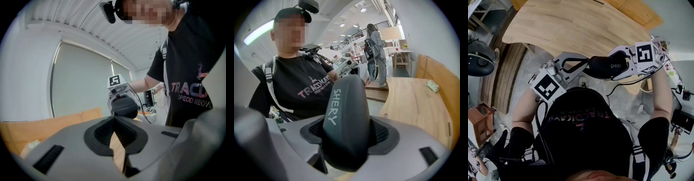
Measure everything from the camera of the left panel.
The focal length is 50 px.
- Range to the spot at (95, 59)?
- 1.43 metres.
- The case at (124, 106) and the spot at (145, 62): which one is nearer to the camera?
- The case at (124, 106).
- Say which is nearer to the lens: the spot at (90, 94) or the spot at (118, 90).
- The spot at (118, 90).
